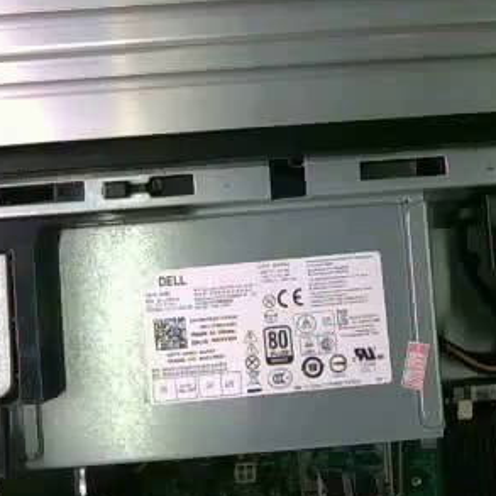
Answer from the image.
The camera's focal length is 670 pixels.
Could you tell me whether the power supply at (231, 339) would fit into a gap 3.1 cm wide? Return JSON. -> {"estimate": false}
How long is the power supply at (231, 339), measured along its longest visible side, in centimetres? Return JSON. -> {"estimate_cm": 11.9}
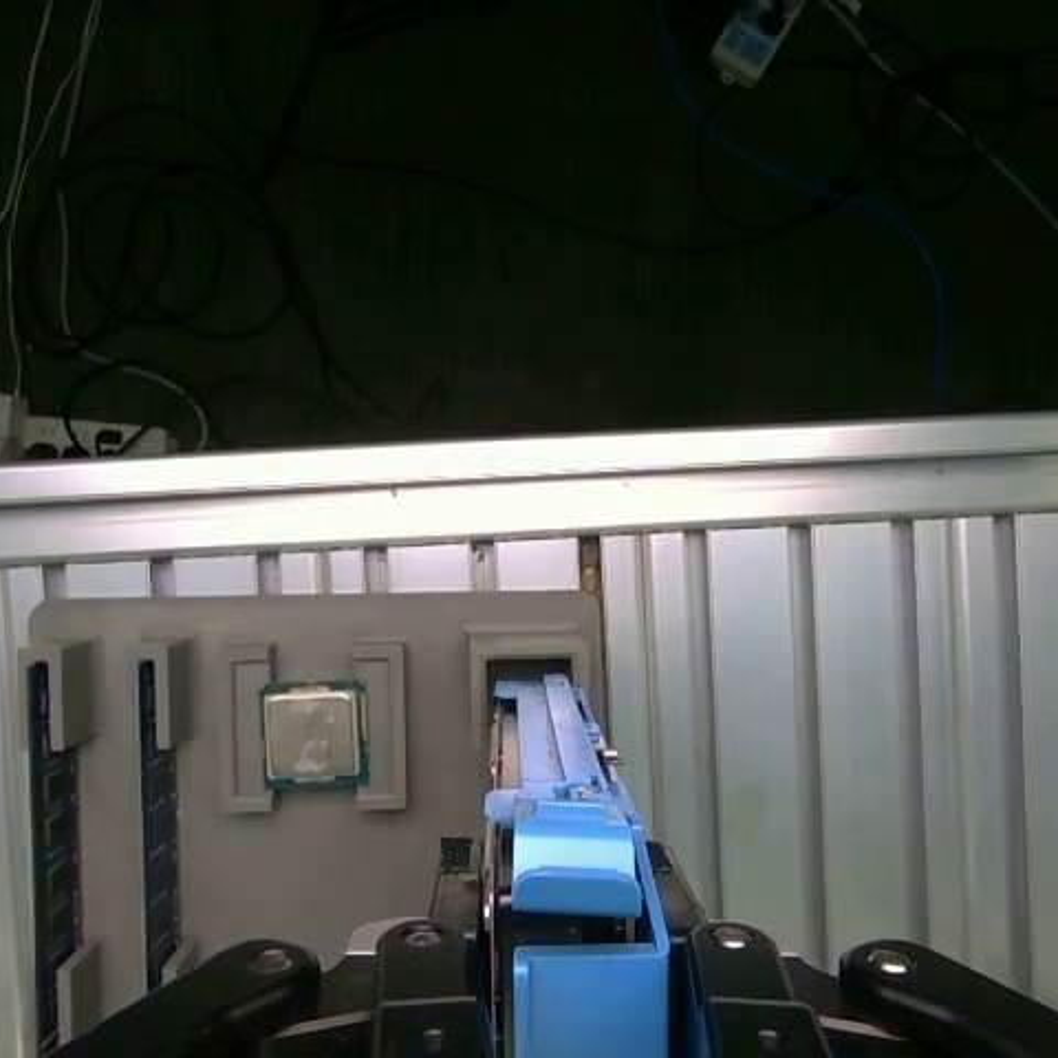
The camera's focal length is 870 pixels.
Could you tell me whether the processor at (311, 735) would fit into a gap 8 cm wide? Return JSON. -> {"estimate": true}
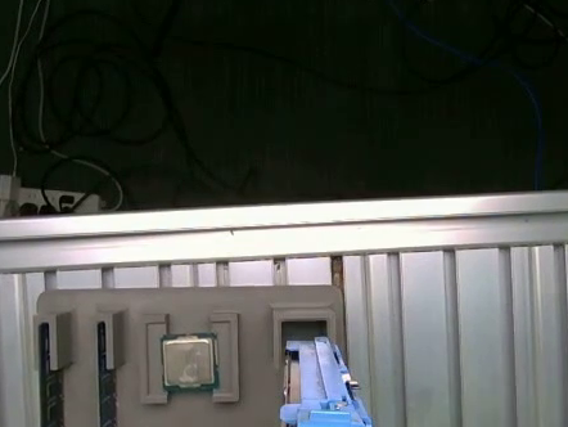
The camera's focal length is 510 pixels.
Could you tell me whether the processor chip at (189, 363) would fit into a gap 2 cm wide? Return JSON. -> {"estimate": false}
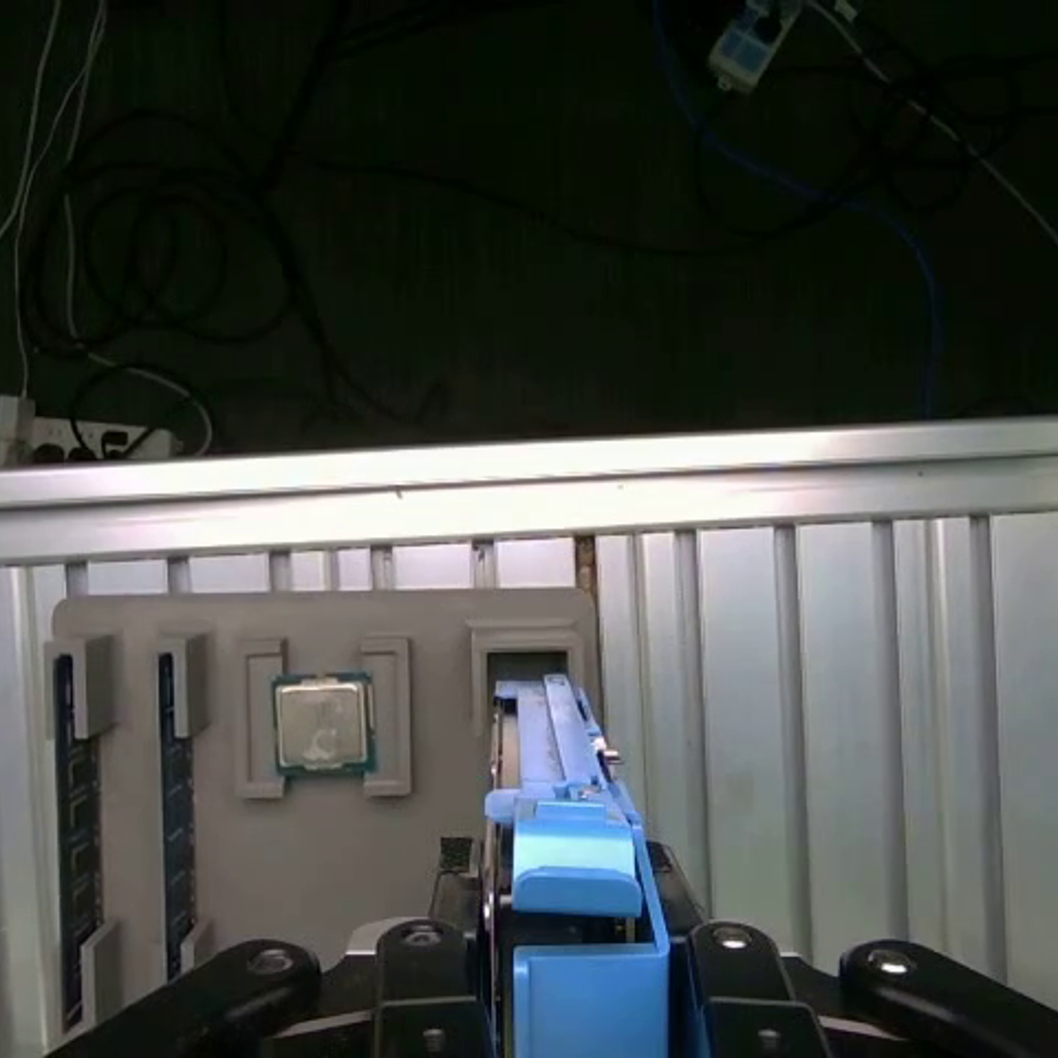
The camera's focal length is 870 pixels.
Could you tell me whether the square chip at (318, 724) would fit into a gap 2 cm wide? Return JSON. -> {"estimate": false}
